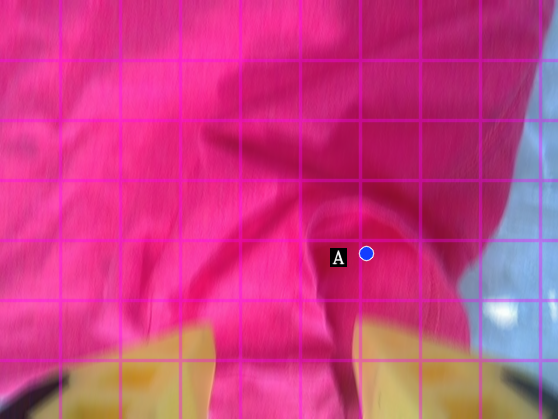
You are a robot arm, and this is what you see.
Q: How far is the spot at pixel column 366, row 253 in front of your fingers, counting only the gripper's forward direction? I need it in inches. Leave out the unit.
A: 2.5
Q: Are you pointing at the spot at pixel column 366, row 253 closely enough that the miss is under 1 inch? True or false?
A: False
